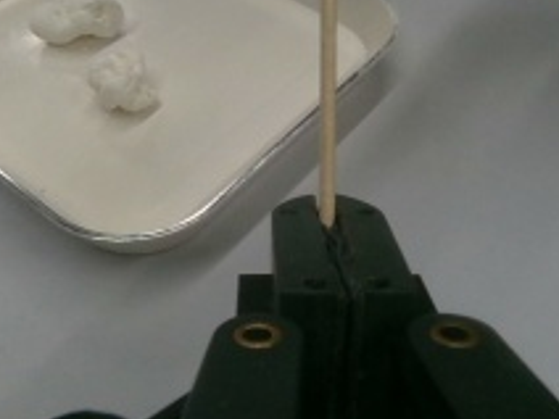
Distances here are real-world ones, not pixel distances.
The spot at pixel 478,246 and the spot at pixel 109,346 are 11.2 centimetres apart.
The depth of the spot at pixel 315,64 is 21.9 centimetres.
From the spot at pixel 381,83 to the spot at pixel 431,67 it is 2.4 centimetres.
